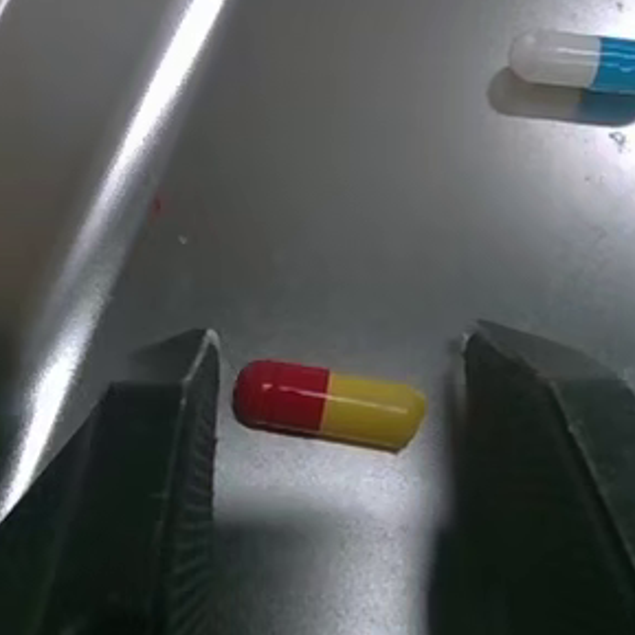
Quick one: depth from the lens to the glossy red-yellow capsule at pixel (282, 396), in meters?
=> 0.099 m
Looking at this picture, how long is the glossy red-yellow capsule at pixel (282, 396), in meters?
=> 0.022 m
